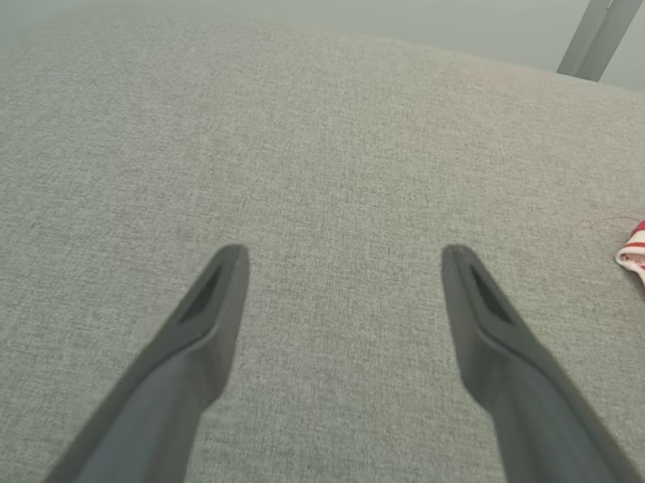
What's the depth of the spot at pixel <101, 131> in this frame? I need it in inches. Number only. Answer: 10.7
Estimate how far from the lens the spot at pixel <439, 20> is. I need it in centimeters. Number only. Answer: 72.0
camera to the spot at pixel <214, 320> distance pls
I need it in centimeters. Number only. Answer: 8.3
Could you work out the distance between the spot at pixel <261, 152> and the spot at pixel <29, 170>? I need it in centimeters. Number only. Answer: 11.8
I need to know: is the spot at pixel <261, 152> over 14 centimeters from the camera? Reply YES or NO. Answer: YES
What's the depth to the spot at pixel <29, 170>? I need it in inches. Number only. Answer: 9.5
